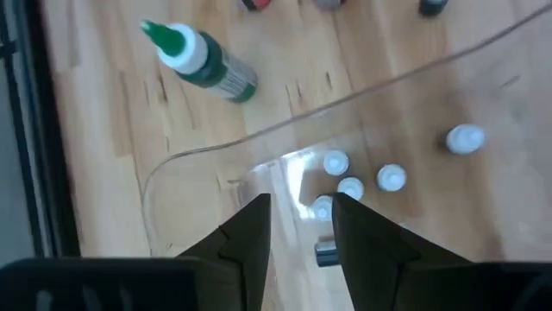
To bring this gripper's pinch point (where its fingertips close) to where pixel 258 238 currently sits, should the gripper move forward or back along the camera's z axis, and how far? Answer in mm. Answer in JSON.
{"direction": "back", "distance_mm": 34}

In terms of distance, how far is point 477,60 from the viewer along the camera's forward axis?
8.15 inches

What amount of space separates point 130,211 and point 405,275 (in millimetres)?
302

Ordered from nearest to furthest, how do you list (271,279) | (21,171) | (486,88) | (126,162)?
(486,88), (271,279), (126,162), (21,171)

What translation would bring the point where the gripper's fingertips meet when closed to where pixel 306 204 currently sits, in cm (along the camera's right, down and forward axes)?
(1.4, 2.1, 13.2)

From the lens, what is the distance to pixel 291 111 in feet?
0.808

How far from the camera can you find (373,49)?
0.228 metres

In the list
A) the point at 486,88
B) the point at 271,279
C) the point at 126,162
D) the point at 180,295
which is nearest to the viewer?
the point at 180,295

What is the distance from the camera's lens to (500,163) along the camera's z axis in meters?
0.202

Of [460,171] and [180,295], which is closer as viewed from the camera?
[180,295]

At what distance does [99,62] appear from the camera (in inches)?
12.10

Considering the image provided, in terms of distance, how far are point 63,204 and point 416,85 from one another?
376 mm

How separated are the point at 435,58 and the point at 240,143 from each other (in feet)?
0.575

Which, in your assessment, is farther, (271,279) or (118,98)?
(118,98)

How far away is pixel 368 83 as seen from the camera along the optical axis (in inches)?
8.99

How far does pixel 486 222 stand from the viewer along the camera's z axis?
8.02 inches

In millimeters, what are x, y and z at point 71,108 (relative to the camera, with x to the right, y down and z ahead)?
(-238, -57, 318)

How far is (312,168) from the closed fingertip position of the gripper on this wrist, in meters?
0.133

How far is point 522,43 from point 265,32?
0.651ft

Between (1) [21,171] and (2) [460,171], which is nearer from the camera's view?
(2) [460,171]

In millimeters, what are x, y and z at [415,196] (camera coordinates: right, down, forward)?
(107, 30, 217)

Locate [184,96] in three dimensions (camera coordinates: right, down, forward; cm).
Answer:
(-9.4, -6.2, 27.7)

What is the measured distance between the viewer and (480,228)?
205 mm

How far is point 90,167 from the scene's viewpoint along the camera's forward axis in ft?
1.015

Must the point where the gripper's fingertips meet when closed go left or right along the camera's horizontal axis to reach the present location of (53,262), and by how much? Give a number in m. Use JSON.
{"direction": "left", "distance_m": 0.040}

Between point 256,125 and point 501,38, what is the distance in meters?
0.200

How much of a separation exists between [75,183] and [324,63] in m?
0.302
